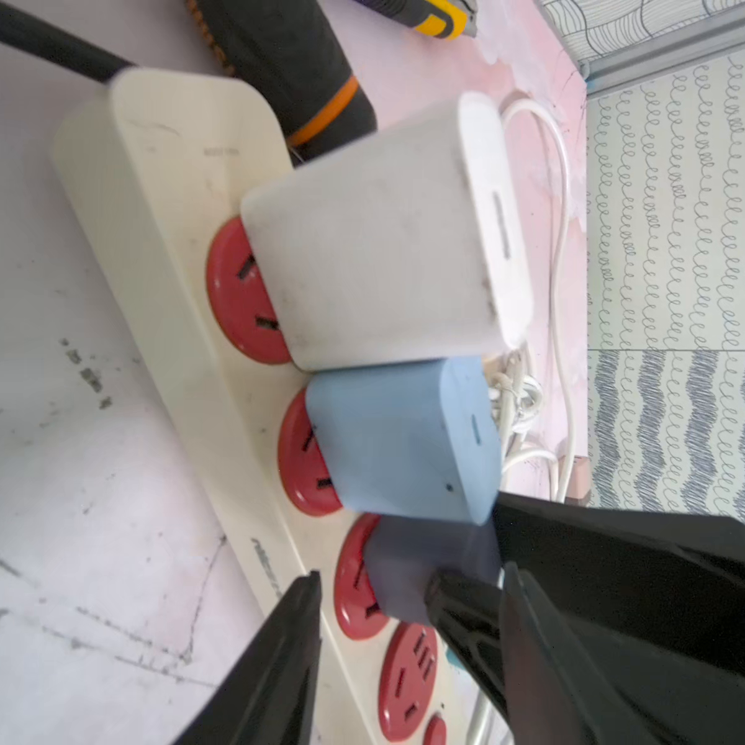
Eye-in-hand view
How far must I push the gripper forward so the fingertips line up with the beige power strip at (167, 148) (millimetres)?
38 mm
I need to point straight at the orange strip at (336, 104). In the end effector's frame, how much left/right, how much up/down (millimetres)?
left 25 mm, then up 97 mm
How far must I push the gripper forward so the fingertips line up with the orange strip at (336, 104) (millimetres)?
99 mm
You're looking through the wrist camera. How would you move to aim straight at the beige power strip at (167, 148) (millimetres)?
left 53 mm, then up 86 mm
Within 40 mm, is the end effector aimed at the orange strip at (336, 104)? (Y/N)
N
